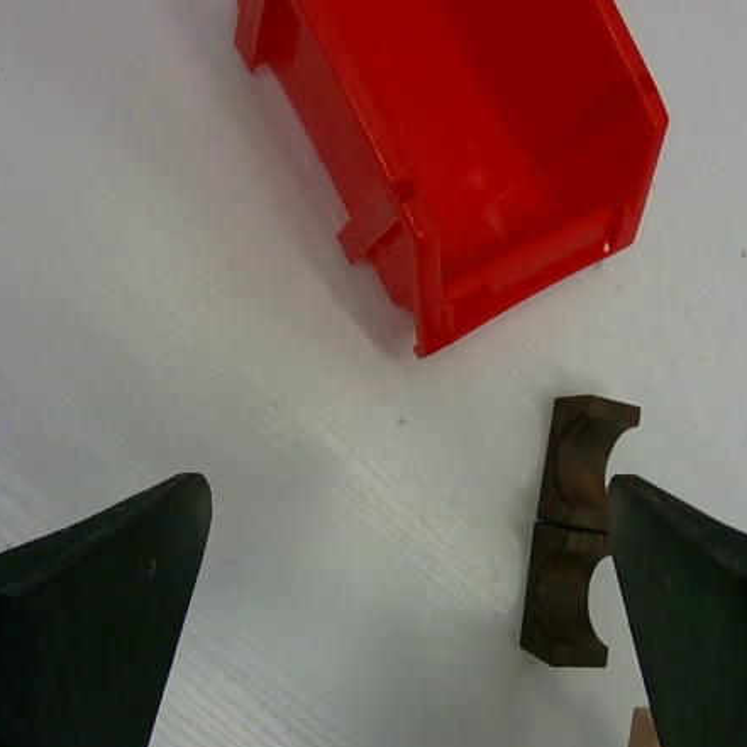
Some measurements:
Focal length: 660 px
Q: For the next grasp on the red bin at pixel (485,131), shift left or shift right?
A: Right.
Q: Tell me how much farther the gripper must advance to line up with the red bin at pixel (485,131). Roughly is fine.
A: 0.23 m.
